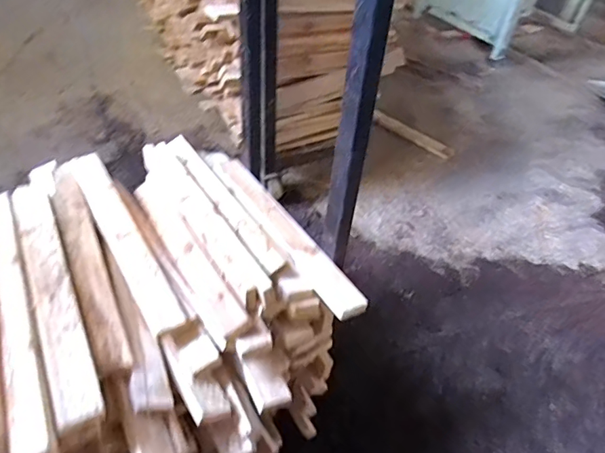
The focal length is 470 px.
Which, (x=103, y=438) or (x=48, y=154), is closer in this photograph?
(x=103, y=438)

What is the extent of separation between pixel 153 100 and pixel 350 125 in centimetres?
165.4

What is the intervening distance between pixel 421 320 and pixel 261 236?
727 mm

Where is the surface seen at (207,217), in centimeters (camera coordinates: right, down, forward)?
(-17.4, -1.7, 86.9)

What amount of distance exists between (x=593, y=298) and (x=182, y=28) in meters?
1.727

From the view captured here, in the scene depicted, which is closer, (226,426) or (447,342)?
(226,426)

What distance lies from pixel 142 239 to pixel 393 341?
2.518 ft

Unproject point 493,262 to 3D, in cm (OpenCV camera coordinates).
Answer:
(64.2, 12.0, 159.1)

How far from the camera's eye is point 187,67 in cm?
177.0

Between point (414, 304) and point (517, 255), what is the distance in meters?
0.441

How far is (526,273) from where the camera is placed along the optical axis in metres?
1.568

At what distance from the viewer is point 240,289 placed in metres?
0.762

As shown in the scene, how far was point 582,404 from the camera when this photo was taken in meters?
1.251

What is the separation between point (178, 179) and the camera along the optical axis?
3.188 ft

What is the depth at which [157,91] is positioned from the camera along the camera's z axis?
83.41 inches

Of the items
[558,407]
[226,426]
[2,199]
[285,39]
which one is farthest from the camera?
[285,39]

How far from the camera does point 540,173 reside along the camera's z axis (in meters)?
1.993

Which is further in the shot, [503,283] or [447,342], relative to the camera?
[503,283]

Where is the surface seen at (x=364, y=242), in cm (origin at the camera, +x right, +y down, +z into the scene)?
(21.4, 5.5, 162.7)

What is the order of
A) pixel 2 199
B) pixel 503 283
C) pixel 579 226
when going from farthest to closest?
pixel 579 226
pixel 503 283
pixel 2 199

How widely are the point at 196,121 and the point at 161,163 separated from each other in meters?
1.000

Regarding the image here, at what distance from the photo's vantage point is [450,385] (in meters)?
1.258

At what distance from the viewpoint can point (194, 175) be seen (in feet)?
3.186
